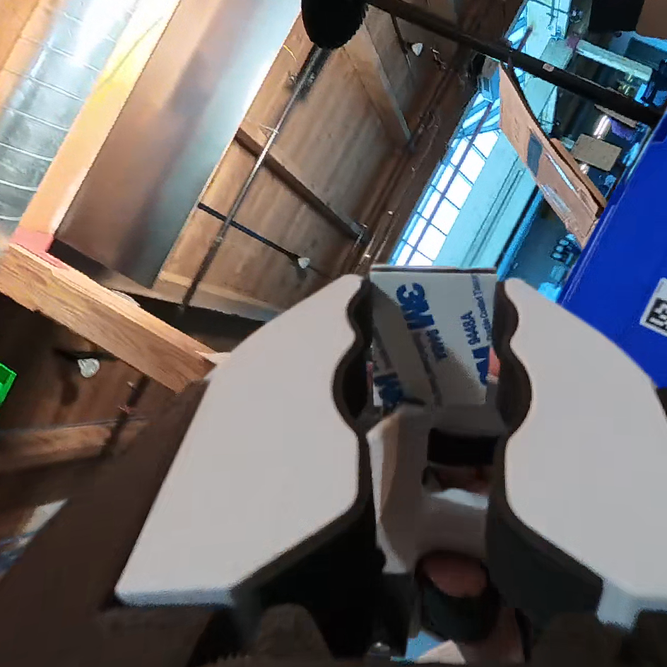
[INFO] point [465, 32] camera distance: 1.7 m
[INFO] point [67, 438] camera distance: 4.3 m
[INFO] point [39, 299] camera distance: 2.5 m
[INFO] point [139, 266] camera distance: 2.6 m
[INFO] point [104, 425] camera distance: 4.7 m
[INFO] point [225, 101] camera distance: 2.6 m
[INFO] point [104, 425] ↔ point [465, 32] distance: 4.0 m
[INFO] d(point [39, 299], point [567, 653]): 2.7 m
